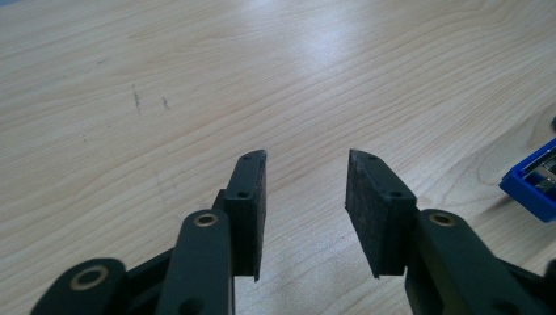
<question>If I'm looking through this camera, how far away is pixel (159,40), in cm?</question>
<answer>27.7</answer>
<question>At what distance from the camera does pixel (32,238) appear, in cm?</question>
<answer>16.6</answer>
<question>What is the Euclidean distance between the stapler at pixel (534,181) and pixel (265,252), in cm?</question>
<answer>12.5</answer>
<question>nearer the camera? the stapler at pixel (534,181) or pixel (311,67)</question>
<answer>stapler at pixel (534,181)</answer>
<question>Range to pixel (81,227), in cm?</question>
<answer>16.7</answer>
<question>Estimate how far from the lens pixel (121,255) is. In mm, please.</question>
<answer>154</answer>
